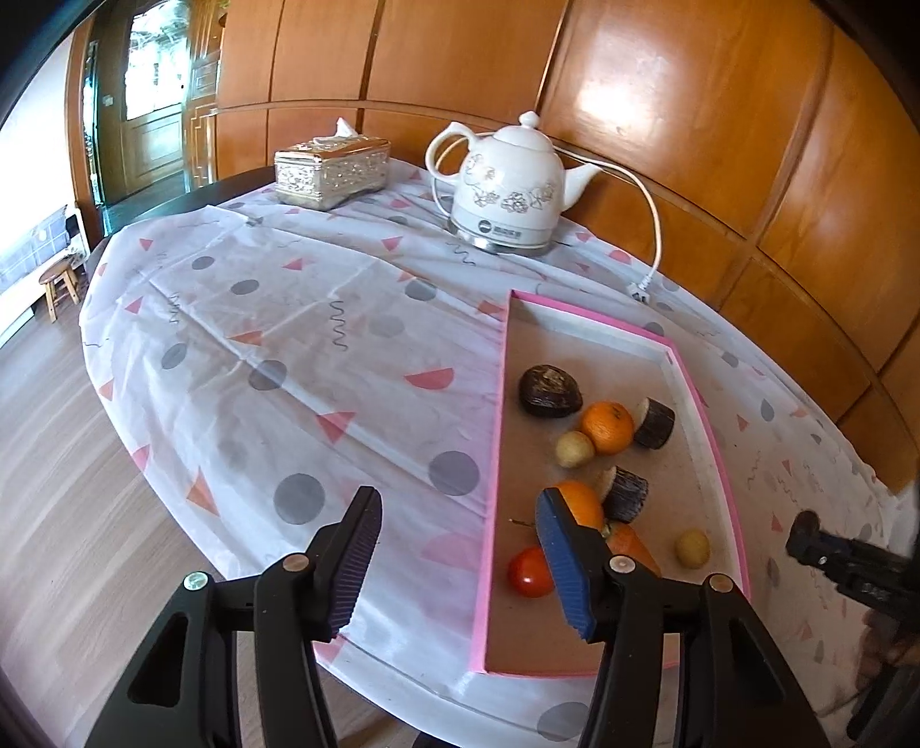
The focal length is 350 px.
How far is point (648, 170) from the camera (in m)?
0.383
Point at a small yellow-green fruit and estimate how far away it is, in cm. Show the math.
Pixel: (573, 447)
Endpoints: (569, 431), (578, 466)
Size in pixels = √((578 - 569)² + (466 - 431)²) = 36 px
True size ≈ 2.3 cm
Distance from the camera = focal length × true size / size in pixels = 350 × 2.3 / 36 = 22.4 cm
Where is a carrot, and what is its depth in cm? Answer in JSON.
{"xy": [624, 541], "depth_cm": 17.7}
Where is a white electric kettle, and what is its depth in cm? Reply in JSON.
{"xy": [512, 185], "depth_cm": 36.4}
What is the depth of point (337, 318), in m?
0.287
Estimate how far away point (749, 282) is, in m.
0.388
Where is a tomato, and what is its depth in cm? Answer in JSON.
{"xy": [528, 572], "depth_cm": 15.3}
